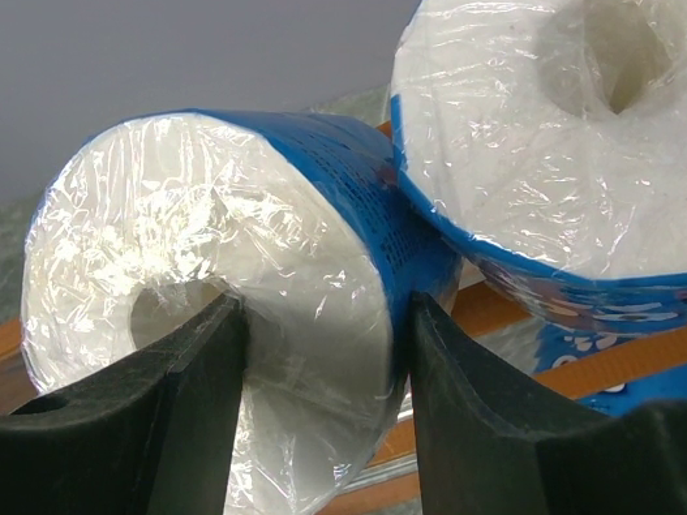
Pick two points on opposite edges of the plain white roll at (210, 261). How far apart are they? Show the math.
True size: about 10.2 cm
Opposite edges: (73, 158), (398, 403)
Size in the image = sqrt((398 - 73)^2 + (403 - 158)^2) = 407 px
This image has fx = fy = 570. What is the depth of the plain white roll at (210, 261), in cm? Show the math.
Distance = focal length * true size / size in the image = 570 * 10.2 / 407 = 14.3 cm
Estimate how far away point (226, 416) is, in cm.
11.2
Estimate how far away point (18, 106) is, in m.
0.59
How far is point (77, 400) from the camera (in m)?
0.07
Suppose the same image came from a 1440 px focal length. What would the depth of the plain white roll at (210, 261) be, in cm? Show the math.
Distance = focal length * true size / size in the image = 1440 * 10.2 / 407 = 36.1 cm
